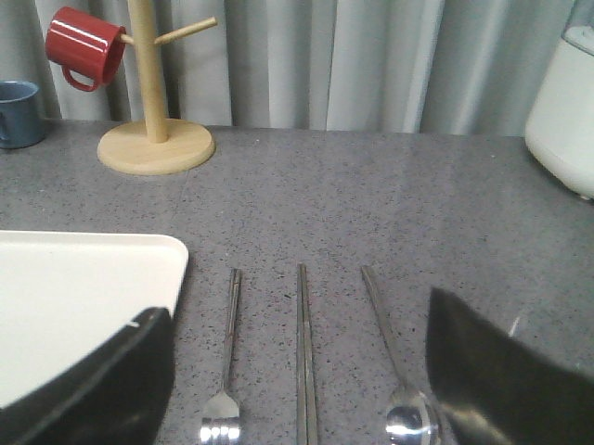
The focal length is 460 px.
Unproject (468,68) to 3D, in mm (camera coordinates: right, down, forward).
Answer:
(248, -205, 657)

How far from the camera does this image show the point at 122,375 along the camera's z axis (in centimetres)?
8.5

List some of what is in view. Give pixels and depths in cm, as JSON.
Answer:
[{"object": "chopsticks", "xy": [304, 362], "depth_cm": 34.4}, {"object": "white appliance", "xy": [564, 103], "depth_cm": 54.3}, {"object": "fork", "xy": [226, 366], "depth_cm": 33.9}, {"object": "spoon", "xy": [395, 366], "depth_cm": 34.9}]

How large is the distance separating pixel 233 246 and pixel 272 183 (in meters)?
0.130

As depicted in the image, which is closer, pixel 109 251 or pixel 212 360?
pixel 212 360

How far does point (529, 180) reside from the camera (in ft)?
1.963

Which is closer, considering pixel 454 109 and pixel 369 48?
pixel 369 48

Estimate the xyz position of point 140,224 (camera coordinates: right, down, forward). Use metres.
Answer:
(-0.160, 0.014, 0.477)

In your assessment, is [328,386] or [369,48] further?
[369,48]

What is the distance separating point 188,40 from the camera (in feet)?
2.019

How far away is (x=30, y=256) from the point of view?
42.5 centimetres

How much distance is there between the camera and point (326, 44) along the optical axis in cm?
63.8

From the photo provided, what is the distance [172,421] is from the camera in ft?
1.000

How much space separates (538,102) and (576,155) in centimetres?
10.5

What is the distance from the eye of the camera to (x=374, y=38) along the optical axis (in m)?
0.627

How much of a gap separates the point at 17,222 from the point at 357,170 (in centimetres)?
39.3

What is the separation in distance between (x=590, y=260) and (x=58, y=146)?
2.104 feet

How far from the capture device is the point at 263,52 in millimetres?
651
